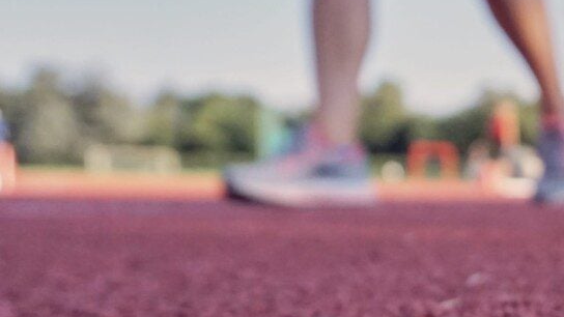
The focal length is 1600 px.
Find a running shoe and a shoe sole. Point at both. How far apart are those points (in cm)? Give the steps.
Running shoe: pixel (305, 174), depth ≈ 274.1 cm
Shoe sole: pixel (304, 194), depth ≈ 273.1 cm
Difference in the image plane ≈ 3.4 cm
Depth difference = 274.1 - 273.1 = 1.0 cm
Distance = √(difference in the image plane² + depth difference²) = √(3.4² + 1.0²) = 3.5 cm
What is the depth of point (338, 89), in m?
2.72
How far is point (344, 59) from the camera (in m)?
2.71
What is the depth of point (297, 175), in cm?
273.1
